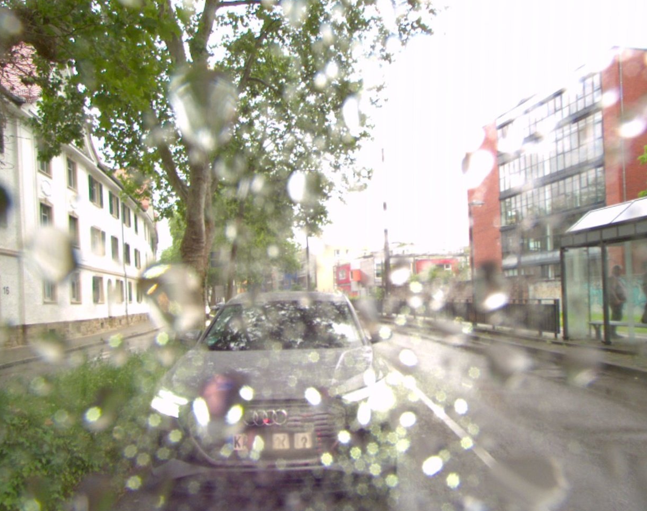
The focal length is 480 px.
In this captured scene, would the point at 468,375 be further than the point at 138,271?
No

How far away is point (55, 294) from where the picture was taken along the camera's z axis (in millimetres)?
22857

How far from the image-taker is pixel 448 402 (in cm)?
718

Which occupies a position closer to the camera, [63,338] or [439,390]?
[439,390]

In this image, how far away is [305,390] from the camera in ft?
11.2

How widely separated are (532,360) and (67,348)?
17034 millimetres

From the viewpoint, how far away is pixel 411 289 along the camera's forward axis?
51.0 m

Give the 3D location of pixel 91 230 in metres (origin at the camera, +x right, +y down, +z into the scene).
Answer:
(-13.58, -1.37, 28.55)

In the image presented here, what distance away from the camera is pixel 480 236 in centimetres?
4989

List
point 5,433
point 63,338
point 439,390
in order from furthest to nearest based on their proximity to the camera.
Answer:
1. point 63,338
2. point 439,390
3. point 5,433

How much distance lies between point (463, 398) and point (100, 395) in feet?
17.8

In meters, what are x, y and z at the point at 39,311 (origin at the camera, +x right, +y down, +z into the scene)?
(-12.40, 2.47, 21.03)

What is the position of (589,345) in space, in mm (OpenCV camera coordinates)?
(6189, 2125, 11116)

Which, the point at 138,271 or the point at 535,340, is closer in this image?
the point at 535,340

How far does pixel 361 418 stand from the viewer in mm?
3241

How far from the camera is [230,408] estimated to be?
3180 mm

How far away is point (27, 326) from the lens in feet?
65.8

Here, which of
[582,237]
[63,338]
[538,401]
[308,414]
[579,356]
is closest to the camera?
[308,414]

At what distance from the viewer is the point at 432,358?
12.0 meters

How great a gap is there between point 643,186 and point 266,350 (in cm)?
3697

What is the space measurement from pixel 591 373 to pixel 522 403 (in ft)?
10.6

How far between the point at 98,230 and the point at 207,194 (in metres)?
21.6

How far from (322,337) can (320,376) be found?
1.62 meters
